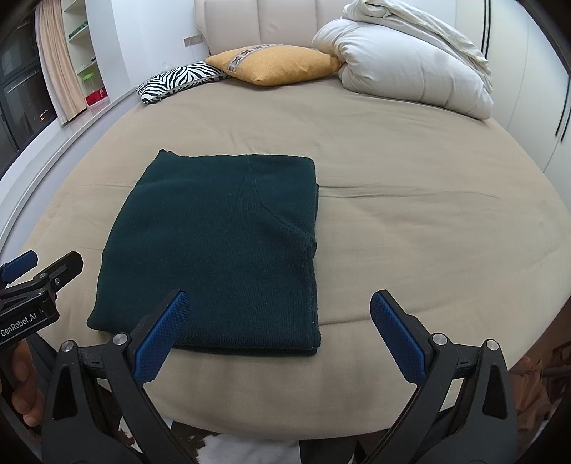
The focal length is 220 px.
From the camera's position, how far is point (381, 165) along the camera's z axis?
1.026ft

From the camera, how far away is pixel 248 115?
0.440 meters

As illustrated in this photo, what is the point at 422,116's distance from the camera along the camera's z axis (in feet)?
1.482

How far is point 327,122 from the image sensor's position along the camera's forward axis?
1.316 feet

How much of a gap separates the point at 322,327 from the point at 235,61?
807 millimetres

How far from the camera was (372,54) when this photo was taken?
417mm

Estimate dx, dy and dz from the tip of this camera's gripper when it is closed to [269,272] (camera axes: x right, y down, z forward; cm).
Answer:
(-0.9, -0.2, 5.1)

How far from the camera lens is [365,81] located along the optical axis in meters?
0.485

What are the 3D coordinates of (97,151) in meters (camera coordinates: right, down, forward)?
(-0.520, -0.227, 0.440)

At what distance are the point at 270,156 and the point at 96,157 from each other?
0.509 meters

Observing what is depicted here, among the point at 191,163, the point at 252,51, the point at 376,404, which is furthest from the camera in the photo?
the point at 252,51

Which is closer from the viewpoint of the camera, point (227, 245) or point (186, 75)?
point (227, 245)

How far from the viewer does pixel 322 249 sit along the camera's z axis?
22.8 centimetres

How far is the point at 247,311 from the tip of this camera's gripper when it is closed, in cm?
5.0

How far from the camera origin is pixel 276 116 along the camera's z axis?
427 mm

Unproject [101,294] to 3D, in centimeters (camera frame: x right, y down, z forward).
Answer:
(-18.4, 6.5, 16.7)

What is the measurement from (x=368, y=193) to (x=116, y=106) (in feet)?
6.390

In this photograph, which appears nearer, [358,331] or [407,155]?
[358,331]

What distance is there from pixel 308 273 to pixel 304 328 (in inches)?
1.80

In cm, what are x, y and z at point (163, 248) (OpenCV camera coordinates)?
(-11.3, 1.7, 19.6)

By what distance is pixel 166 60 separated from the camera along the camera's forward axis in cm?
146.1

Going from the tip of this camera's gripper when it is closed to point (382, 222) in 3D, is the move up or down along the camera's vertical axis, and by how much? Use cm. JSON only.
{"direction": "up", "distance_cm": 4.7}

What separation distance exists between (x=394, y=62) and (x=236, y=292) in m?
0.664

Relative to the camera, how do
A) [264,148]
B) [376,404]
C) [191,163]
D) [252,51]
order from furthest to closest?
[252,51] > [264,148] > [191,163] > [376,404]

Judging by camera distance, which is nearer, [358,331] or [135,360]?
[135,360]

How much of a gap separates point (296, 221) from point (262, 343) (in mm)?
113

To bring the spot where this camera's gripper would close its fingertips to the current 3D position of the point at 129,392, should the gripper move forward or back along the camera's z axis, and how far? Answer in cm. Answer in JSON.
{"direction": "back", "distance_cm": 8.9}
